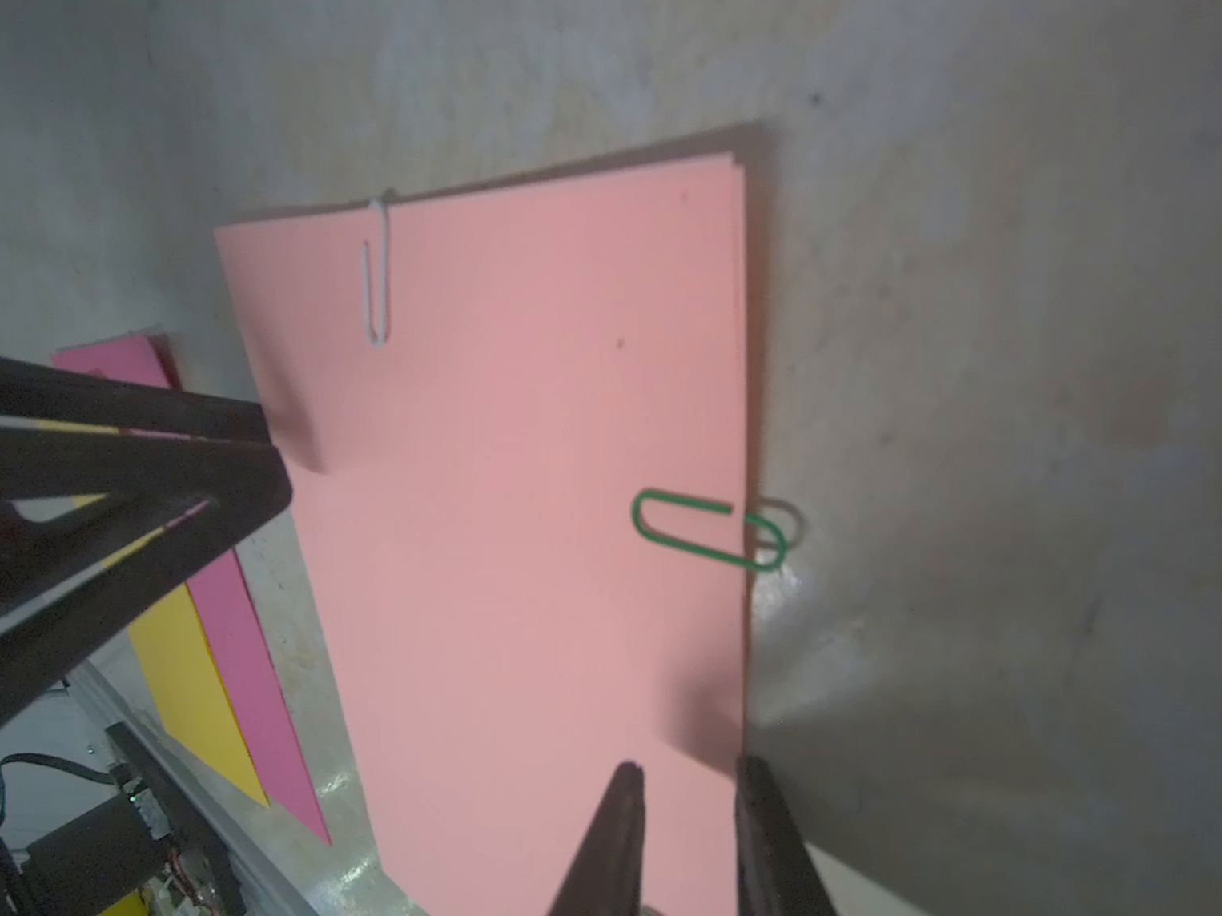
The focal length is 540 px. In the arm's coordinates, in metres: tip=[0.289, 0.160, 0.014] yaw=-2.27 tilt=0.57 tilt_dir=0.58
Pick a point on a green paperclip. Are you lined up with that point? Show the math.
Green paperclip: pixel (708, 529)
Spot straight below the gripper: (698, 771)
Offset right in the image: about 0.002 m
Offset up in the image: about 0.045 m
Image right, in the arm's axes = (cos(yaw), sin(yaw)) = (cos(-2.27), sin(-2.27)) = (-0.644, -0.765)
Image up, in the arm's axes = (-sin(yaw), cos(yaw)) = (0.765, -0.644)
Move = offset right * image right + offset up * image up = 0.002 * (-0.644, -0.765) + 0.045 * (0.765, -0.644) = (0.033, -0.031) m
New position = tip + move = (0.289, 0.160) + (0.033, -0.031) = (0.322, 0.129) m
Distance to move = sqrt(0.033^2 + (-0.031)^2) = 0.045 m
Lined up (within 0.02 m)? 0.045 >= 0.02, so no
